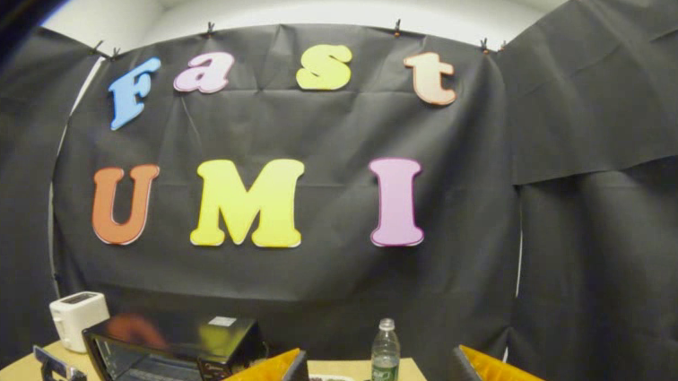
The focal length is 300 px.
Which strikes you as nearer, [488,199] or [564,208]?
[564,208]

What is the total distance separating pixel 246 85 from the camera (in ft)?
3.193

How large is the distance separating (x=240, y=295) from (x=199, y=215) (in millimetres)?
312

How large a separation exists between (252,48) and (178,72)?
1.038ft

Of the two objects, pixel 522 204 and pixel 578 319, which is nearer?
pixel 578 319

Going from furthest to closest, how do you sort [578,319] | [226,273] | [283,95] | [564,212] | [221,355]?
[283,95]
[226,273]
[564,212]
[578,319]
[221,355]

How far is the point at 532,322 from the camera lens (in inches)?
26.52

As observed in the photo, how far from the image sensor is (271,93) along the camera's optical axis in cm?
96.9

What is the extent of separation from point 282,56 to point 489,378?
1200mm

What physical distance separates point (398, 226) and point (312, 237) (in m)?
0.269

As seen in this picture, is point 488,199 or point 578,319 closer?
point 578,319

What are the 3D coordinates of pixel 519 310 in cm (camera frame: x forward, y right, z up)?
(75.1, 60.7, -43.9)

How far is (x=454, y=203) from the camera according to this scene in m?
0.924

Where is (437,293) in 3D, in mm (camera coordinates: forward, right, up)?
(841, 318, -375)

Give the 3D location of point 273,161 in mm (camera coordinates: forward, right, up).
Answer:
(916, -210, 109)

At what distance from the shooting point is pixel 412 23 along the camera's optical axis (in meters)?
1.121

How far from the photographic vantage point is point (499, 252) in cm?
84.6

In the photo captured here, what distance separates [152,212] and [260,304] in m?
0.507

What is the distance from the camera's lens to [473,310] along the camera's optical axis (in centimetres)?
80.5

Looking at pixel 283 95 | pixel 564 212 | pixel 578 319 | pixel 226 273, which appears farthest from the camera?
pixel 283 95

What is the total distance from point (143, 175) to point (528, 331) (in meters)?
1.432

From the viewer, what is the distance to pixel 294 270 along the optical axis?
83.0 cm

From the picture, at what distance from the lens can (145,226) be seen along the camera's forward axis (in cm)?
80.4
